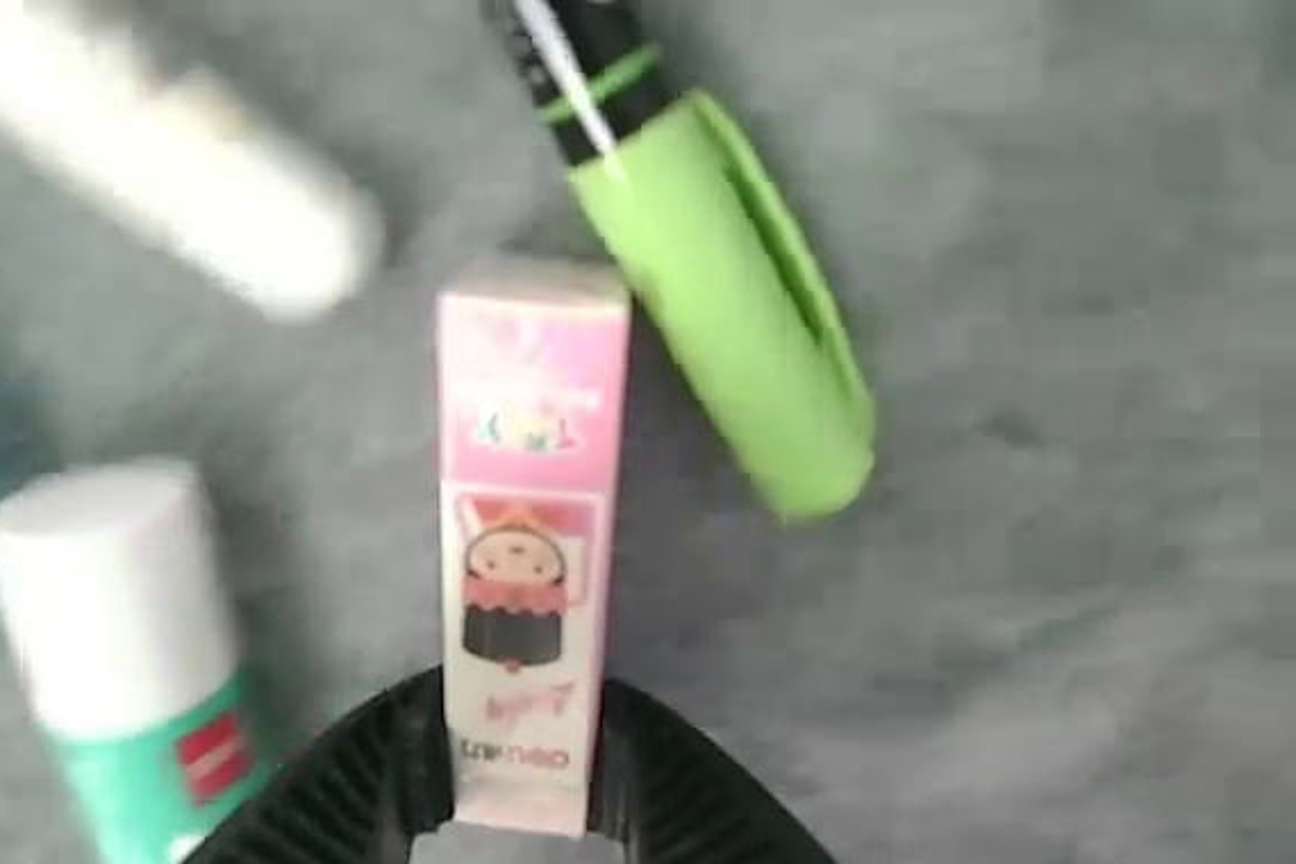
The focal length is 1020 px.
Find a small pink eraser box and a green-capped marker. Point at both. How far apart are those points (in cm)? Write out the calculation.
Small pink eraser box: at (528, 617), depth: about 10.6 cm
Green-capped marker: at (740, 298), depth: about 9.8 cm
Offset in the image plane: about 3.7 cm
Depth offset = 10.6 - 9.8 = 0.8 cm
Total distance = sqrt(offset in the image plane^2 + depth offset^2) = sqrt(3.7^2 + 0.8^2) = 3.8 cm
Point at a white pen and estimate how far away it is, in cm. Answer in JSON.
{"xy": [117, 148], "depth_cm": 9.2}
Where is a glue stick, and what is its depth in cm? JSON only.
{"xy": [126, 640], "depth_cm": 10.9}
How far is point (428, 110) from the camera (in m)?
0.10
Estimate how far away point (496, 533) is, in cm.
10.0
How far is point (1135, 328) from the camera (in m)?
0.10
